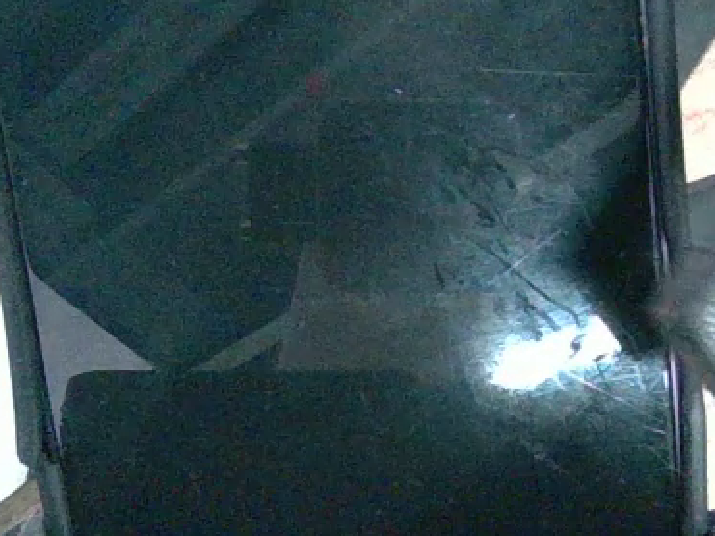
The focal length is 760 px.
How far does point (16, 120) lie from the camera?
7.9cm

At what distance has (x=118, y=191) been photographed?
80 mm

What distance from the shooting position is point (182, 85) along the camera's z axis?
7.8cm

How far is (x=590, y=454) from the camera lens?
0.263 ft

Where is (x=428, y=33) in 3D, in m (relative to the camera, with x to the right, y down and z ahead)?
(0.007, -0.024, 0.077)

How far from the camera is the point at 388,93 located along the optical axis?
0.255 feet

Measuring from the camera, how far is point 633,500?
0.080 m

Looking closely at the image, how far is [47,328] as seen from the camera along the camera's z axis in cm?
8.2

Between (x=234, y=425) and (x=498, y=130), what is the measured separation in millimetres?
42

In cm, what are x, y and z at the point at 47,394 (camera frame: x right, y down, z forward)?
(-3.4, 1.4, 8.3)

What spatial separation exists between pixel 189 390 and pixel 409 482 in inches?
1.02

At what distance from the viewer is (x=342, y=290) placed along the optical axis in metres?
0.080

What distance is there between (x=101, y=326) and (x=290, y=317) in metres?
0.021

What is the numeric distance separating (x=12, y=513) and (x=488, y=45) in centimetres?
22.9

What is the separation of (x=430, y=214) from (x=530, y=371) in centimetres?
2.0

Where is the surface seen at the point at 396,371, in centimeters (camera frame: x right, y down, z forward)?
(0.4, 1.1, 8.1)

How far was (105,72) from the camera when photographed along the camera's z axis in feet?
0.257

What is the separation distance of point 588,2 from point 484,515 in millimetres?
55
